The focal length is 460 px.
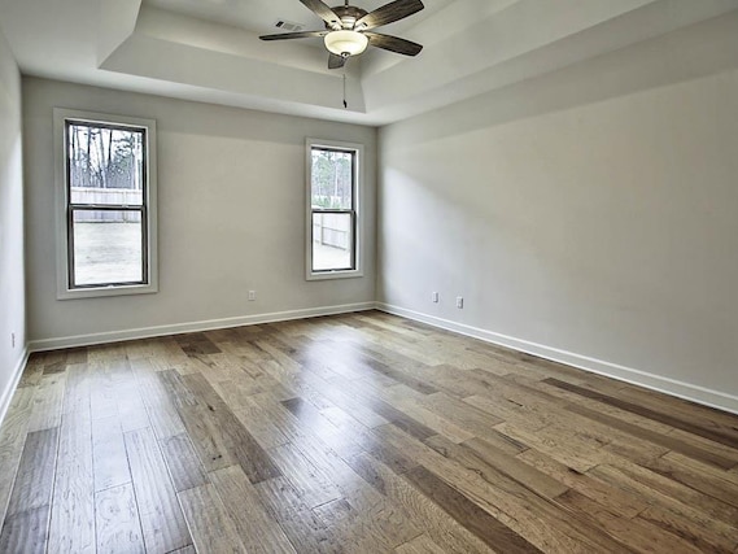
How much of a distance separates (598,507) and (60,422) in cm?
307

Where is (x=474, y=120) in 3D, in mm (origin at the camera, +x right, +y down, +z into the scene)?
(1119, -1676, 4979)

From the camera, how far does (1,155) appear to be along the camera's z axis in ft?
10.4

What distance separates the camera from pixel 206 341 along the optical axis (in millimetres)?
4817

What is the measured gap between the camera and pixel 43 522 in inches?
75.3

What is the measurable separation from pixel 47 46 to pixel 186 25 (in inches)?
50.3

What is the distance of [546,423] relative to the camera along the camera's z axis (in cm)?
296

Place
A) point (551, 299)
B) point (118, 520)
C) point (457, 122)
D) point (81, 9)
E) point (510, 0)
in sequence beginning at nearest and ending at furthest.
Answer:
1. point (118, 520)
2. point (81, 9)
3. point (510, 0)
4. point (551, 299)
5. point (457, 122)

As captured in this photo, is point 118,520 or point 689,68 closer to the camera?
point 118,520

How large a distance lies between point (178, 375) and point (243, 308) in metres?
1.84

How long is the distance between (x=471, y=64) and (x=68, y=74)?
3.62 m

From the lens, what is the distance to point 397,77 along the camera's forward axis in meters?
4.94

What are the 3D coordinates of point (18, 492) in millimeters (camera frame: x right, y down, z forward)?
(-1625, 999, 2122)

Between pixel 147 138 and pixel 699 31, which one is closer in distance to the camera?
pixel 699 31

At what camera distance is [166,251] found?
16.4 feet

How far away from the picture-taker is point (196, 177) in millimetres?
5121

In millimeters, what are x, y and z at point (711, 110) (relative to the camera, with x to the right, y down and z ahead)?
(2324, -1128, 3197)

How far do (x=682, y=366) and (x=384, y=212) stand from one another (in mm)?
3985

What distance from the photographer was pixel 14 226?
146 inches

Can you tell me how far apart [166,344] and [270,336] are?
1050 mm

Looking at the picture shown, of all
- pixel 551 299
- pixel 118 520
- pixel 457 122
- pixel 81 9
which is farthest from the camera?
pixel 457 122

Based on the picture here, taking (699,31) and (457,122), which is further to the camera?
(457,122)

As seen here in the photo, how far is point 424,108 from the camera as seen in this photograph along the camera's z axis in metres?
5.39
